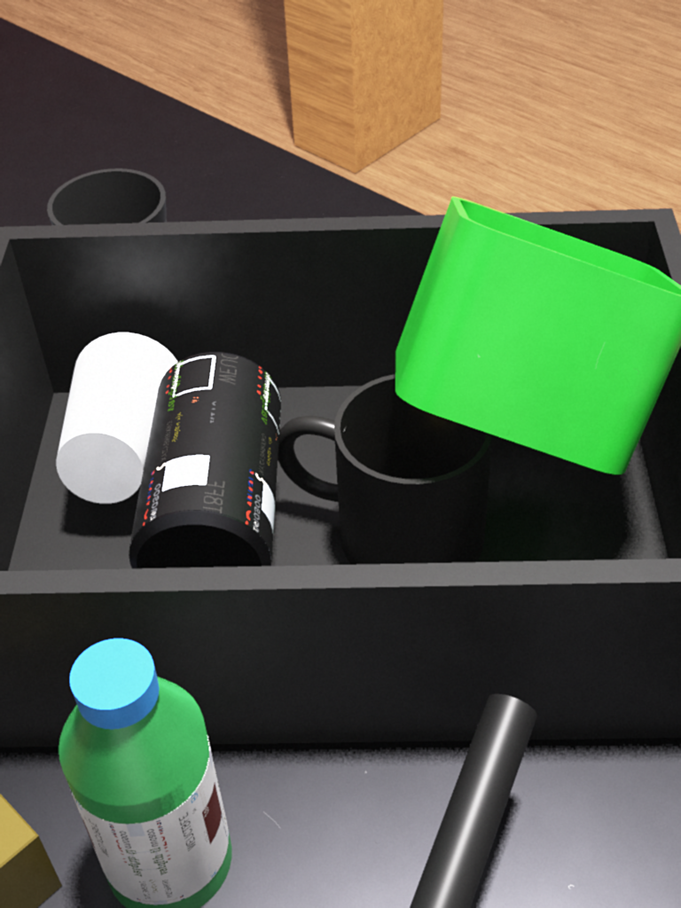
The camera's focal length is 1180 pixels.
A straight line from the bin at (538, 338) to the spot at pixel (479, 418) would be 4 cm long.
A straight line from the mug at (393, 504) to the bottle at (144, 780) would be 20 cm long.
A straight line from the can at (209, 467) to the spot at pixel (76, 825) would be 17 cm long.
